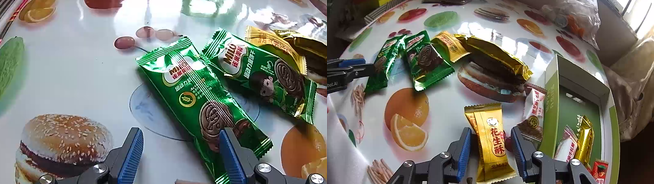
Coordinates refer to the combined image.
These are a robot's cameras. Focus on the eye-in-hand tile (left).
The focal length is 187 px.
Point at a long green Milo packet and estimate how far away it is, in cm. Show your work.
Location: (198, 100)
Endpoints: (182, 125), (230, 94)
Size in pixels = sqrt((230 - 182)**2 + (125 - 94)**2) = 57 px
Physical size ~ 4.4 cm
Depth = focal length * physical size / size in pixels = 187 * 4.4 / 57 = 14.4 cm
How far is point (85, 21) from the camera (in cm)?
18.9
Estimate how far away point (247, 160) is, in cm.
8.2
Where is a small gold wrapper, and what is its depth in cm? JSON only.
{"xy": [264, 39], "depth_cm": 18.1}
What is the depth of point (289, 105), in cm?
15.1
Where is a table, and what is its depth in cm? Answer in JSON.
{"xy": [74, 69], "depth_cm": 15.5}
